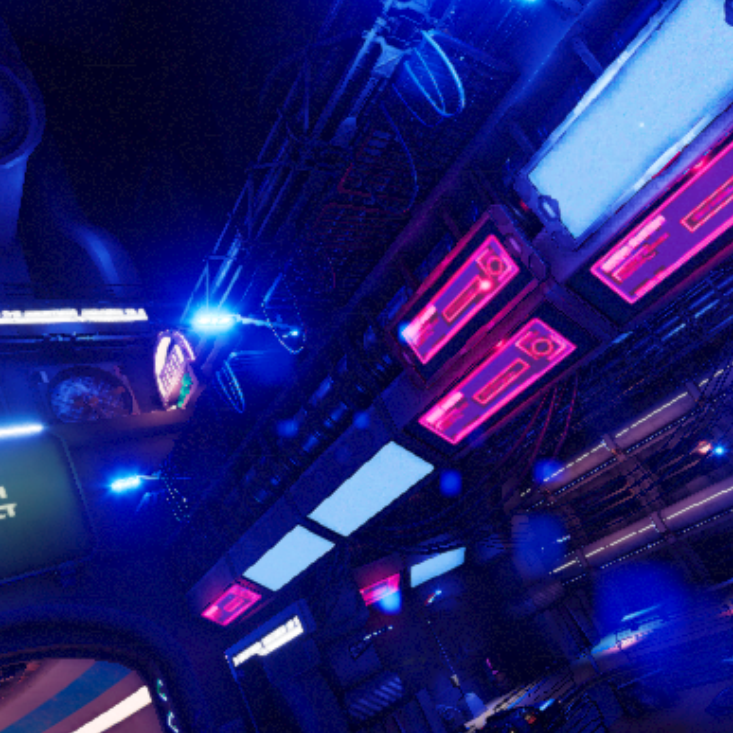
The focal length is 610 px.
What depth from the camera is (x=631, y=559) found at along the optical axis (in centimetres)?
3001

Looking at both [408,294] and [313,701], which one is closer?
[408,294]

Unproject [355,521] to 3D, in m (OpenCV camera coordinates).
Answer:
(-0.29, 4.42, 16.56)

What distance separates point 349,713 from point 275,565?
7.86 metres

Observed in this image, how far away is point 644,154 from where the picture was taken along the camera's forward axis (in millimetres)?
9000

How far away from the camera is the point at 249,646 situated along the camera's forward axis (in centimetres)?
1713

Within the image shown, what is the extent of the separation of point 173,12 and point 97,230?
28.1m

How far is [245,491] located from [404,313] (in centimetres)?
981

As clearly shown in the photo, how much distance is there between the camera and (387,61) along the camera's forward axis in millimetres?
21063

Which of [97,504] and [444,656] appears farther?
[444,656]

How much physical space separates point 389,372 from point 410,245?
9.69ft

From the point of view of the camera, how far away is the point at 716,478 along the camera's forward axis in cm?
2747

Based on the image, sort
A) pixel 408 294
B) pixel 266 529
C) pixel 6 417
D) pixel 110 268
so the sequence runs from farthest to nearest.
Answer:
pixel 110 268, pixel 6 417, pixel 266 529, pixel 408 294

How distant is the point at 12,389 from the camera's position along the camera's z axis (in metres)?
28.8

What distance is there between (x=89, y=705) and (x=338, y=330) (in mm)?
27709

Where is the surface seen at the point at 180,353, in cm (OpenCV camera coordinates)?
(-860, -40, 2926)

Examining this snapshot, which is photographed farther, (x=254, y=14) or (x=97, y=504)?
(x=254, y=14)

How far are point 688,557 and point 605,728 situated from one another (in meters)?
15.1

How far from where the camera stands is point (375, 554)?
30.3 meters

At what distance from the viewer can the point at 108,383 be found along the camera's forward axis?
102ft

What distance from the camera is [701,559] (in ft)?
92.0

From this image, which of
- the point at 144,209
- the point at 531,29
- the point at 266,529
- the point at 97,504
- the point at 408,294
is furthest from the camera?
the point at 144,209

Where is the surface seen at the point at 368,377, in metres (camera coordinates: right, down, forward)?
(0.08, 0.36, 14.36)
